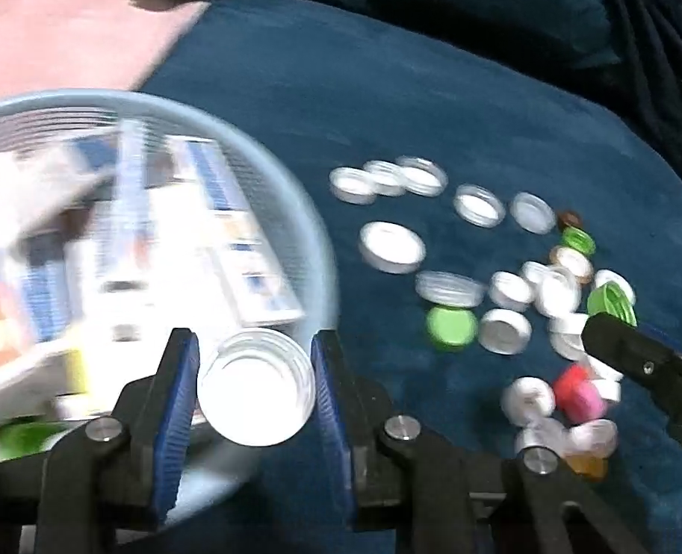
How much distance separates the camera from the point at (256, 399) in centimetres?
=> 11.8cm.
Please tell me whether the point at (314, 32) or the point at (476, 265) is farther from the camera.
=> The point at (314, 32).
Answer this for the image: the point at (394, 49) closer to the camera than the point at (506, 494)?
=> No.
